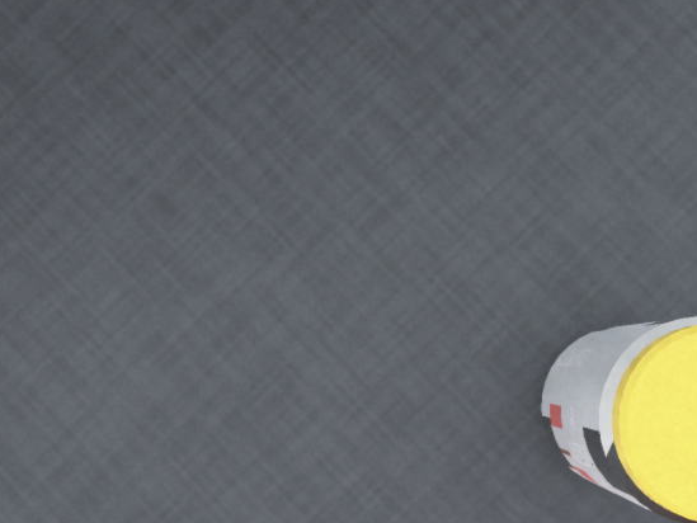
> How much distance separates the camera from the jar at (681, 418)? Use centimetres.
Maybe 40.6 cm.
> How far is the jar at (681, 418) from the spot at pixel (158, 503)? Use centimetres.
Estimated: 23.2 cm.
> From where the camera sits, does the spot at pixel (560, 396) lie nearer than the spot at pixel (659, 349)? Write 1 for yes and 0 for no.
0
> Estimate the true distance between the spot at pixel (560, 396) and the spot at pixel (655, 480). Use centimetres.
About 10.1 cm, straight-line.
